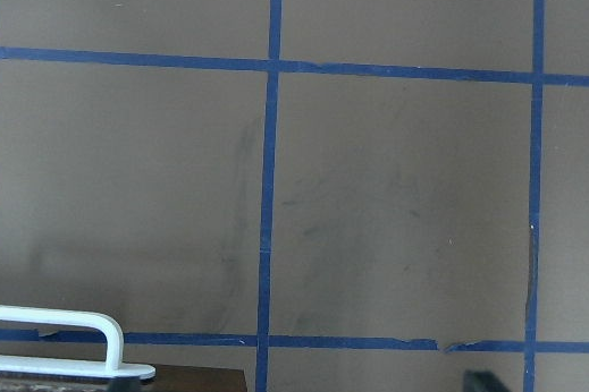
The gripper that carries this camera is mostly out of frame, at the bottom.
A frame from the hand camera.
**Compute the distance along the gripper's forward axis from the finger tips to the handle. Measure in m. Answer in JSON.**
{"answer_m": 0.136}

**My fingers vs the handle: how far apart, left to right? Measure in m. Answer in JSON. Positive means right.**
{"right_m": -0.136}

